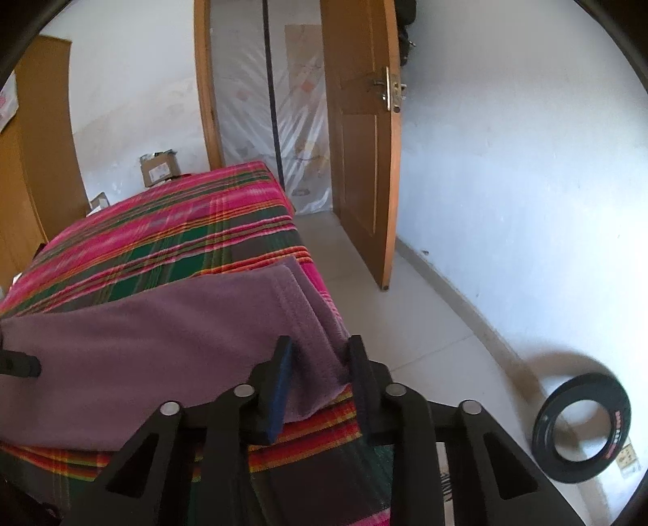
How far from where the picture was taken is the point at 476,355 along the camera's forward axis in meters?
0.861

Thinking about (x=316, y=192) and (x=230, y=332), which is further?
(x=316, y=192)

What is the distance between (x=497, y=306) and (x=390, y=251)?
53.8cm

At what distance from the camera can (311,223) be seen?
1.852m

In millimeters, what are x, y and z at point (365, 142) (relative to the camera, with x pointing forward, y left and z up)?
(1041, -196, 641)

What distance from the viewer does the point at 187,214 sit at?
0.340 meters

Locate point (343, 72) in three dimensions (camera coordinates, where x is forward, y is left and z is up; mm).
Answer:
(1024, -109, 1133)

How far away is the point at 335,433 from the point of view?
0.106m

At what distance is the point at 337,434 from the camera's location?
0.105 meters

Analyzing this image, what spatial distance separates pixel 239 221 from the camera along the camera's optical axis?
293mm

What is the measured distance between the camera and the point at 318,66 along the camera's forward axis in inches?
51.52

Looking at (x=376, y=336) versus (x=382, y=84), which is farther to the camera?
(x=376, y=336)

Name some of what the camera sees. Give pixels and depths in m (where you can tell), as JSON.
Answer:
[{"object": "wooden door", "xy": [361, 162], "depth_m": 1.163}, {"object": "purple fleece garment", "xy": [142, 344], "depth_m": 0.139}, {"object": "black ring", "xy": [583, 429]}, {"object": "cardboard box", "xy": [160, 170], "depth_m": 1.095}, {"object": "wooden wardrobe", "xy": [37, 162]}]

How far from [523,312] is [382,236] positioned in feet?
2.278

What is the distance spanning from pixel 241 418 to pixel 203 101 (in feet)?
5.251

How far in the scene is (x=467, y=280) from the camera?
0.981m

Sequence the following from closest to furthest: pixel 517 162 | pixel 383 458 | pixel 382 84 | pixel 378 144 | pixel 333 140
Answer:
pixel 383 458, pixel 517 162, pixel 382 84, pixel 378 144, pixel 333 140

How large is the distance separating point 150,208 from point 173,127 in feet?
3.760
